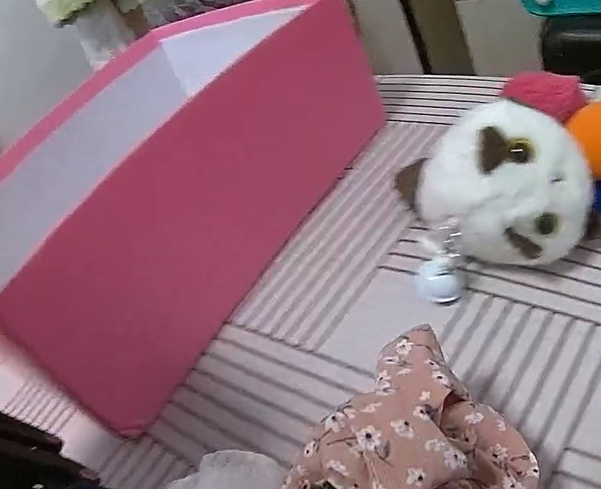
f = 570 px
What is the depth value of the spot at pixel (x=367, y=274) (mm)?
303 millimetres
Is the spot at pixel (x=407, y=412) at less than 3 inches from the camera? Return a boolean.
false
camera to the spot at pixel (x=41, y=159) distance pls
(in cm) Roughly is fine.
43 centimetres
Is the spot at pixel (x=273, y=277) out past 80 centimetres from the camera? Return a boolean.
false
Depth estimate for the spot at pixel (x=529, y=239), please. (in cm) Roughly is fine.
23 centimetres
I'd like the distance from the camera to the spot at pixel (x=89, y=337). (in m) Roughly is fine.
0.25 metres
